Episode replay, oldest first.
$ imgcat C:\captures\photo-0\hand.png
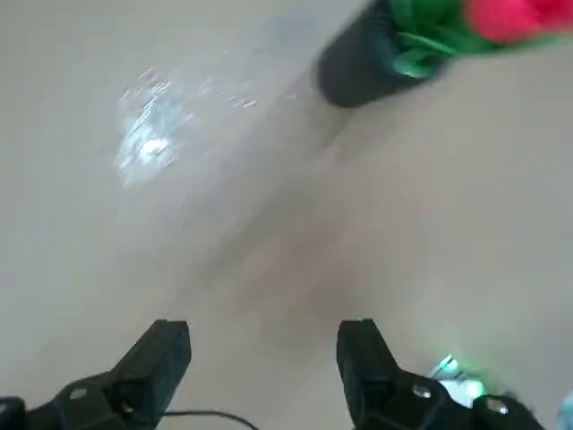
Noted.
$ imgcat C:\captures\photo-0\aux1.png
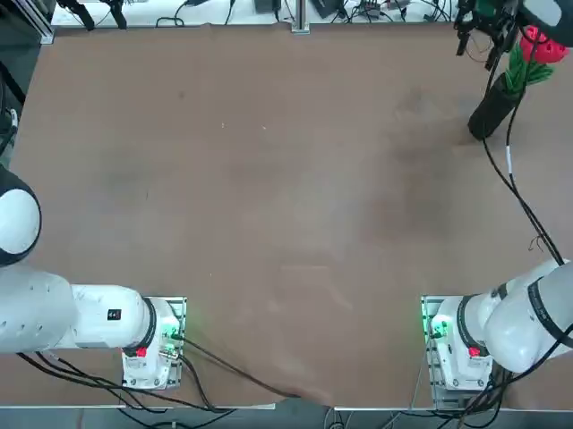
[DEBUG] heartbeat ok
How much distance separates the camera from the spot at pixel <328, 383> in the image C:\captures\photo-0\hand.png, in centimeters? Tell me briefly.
About 57.4cm.
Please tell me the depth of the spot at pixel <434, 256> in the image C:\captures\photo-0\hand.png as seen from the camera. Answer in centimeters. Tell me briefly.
Depth: 57.9cm.
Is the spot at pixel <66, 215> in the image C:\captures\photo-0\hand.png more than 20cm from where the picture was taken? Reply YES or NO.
YES
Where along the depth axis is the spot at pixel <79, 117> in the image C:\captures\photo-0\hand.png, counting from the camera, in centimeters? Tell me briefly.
It's about 42.8cm away.
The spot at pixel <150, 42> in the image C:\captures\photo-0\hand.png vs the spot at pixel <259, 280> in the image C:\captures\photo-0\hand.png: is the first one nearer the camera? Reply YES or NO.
YES
